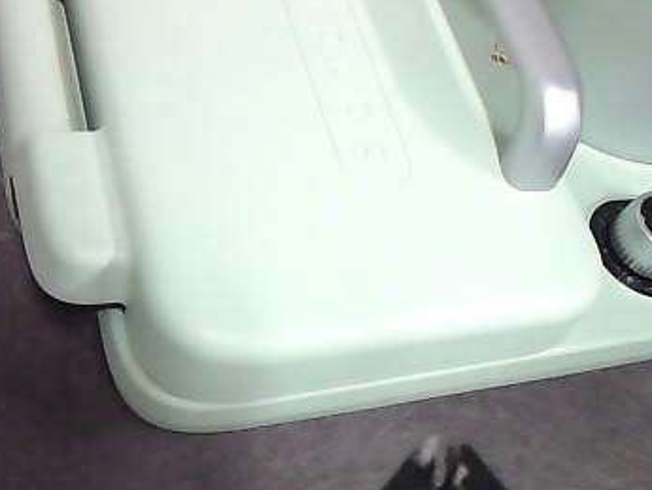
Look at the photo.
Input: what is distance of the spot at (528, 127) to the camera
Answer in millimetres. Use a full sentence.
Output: Along the camera's viewing axis, the spot at (528, 127) is 296 mm out.
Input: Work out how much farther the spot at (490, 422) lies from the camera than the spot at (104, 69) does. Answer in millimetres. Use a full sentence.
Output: Measured from the camera, the spot at (490, 422) sits behind the spot at (104, 69) by 69 mm.
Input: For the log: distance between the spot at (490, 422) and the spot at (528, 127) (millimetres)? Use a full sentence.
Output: The distance from the spot at (490, 422) to the spot at (528, 127) is 132 mm.
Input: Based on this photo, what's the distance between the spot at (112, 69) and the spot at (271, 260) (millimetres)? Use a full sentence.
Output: distance from the spot at (112, 69) to the spot at (271, 260) is roughly 82 mm
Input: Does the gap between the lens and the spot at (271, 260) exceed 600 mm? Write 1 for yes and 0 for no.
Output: 0
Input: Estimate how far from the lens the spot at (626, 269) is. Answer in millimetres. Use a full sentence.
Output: The spot at (626, 269) appears at a camera distance of 347 mm.
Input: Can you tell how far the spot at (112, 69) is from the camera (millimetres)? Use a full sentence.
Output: The distance between the lens and the spot at (112, 69) is 287 mm.
